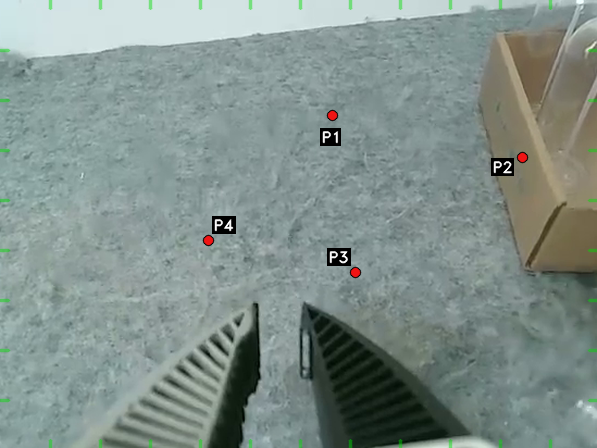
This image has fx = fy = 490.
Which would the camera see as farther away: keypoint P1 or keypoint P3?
keypoint P1
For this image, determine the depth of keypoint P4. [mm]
approximately 268 millimeters
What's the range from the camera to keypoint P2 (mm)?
approximately 245 millimeters
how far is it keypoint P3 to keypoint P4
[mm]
approximately 83 millimeters
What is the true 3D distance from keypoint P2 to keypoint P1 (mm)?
approximately 135 millimeters
